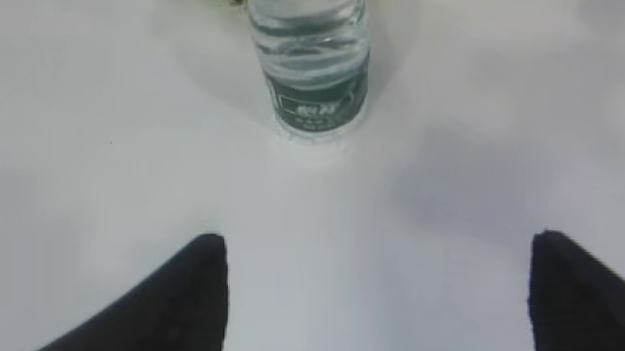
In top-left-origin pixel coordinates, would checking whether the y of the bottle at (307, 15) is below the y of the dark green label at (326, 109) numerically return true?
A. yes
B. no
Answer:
A.
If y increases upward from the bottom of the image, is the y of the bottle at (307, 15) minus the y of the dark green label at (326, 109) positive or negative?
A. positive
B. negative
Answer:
A.
